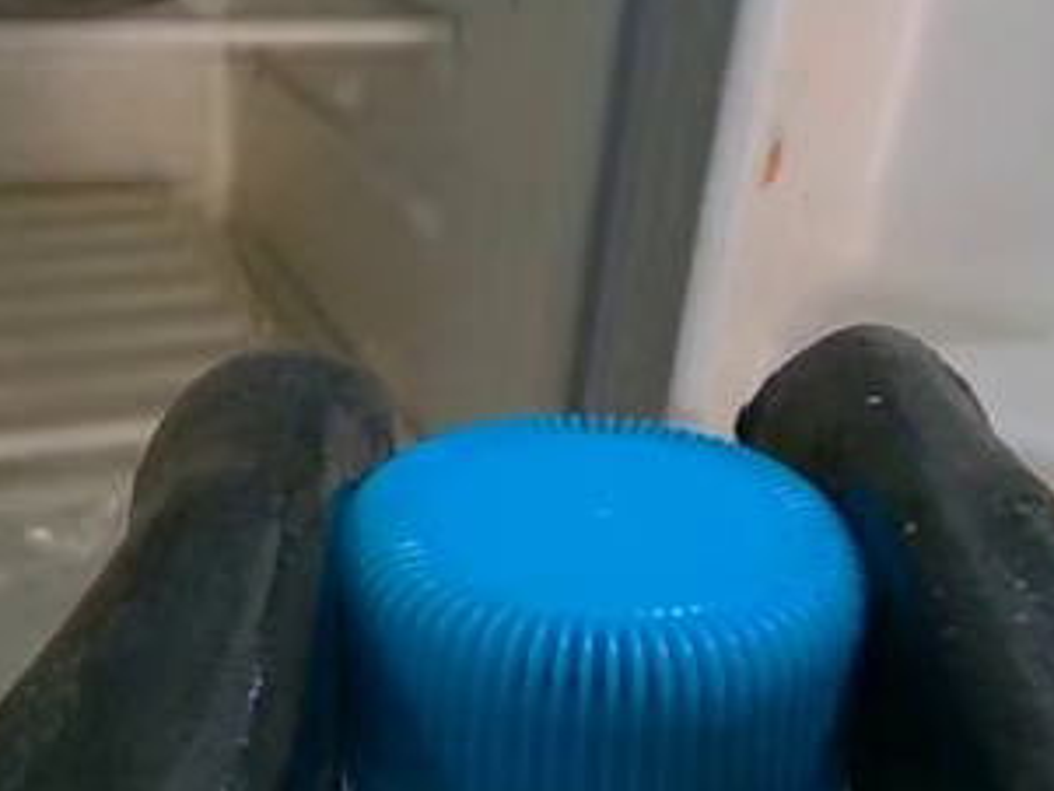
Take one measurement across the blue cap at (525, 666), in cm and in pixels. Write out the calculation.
Physical span ≈ 2.5 cm
Endpoints: (348, 666), (849, 666)
Span in pixels = 849 - 348 = 501 px
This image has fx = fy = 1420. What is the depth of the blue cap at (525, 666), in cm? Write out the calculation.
Depth = focal length × physical span / span in pixels = 1420 × 2.5 / 501 = 7.1 cm
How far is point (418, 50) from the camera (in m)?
0.52
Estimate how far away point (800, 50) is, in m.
0.35
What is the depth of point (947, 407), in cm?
8.4
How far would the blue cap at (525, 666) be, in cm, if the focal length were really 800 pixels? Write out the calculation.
Depth = focal length × physical span / span in pixels = 800 × 2.5 / 501 = 4.0 cm
